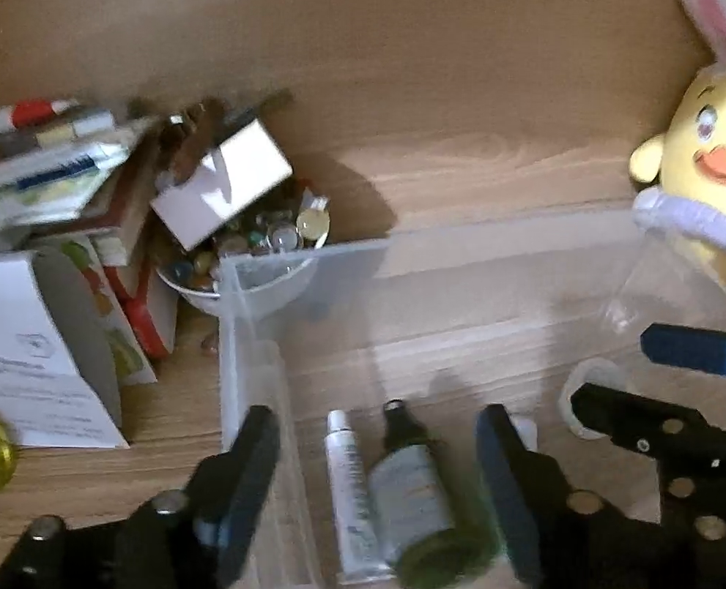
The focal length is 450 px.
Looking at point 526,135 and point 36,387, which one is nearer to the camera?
point 36,387

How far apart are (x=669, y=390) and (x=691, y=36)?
301 millimetres

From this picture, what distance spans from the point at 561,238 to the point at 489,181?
0.120 metres

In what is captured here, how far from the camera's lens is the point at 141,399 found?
0.239 metres

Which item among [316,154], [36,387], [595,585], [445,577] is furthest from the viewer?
[316,154]

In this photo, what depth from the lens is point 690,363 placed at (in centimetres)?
15.2

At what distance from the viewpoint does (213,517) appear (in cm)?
7.5

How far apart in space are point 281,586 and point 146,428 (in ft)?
0.485

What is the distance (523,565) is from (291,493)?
13.5 centimetres

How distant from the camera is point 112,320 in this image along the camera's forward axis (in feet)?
0.700

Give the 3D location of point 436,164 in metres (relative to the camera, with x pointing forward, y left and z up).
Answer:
(0.322, -0.054, 0.096)

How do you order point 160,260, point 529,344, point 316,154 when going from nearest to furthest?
point 160,260 < point 529,344 < point 316,154

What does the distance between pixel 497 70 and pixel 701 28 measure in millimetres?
197

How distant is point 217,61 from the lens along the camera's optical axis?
237mm

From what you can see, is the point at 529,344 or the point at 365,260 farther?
the point at 529,344

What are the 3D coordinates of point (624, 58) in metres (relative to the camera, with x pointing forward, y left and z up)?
(0.278, -0.206, 0.190)

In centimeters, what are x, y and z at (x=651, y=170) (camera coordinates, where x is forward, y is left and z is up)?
(32.8, -25.3, 11.1)

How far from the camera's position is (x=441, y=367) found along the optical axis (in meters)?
0.253

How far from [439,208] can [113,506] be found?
0.304 meters

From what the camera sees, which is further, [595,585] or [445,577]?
[445,577]

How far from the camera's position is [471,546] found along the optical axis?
0.134m

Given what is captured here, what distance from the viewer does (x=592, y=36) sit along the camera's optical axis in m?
0.264

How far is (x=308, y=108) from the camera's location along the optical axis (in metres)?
0.273
